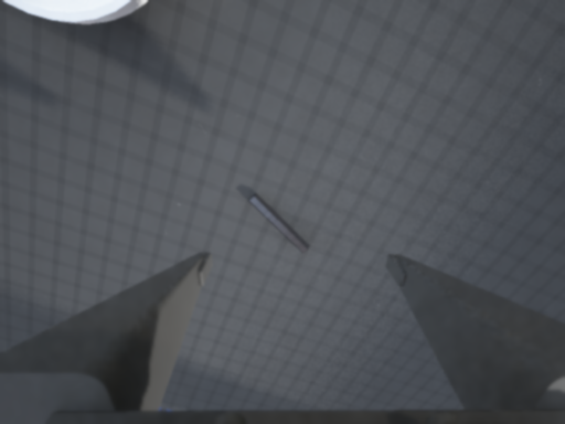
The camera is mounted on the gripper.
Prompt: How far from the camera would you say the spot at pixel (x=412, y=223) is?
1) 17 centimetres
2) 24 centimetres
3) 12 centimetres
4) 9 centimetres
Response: 1

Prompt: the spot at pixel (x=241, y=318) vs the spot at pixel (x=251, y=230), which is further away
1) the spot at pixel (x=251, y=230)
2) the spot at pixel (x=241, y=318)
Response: 2

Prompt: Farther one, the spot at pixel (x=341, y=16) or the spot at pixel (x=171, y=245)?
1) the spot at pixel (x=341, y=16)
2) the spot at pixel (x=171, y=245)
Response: 2

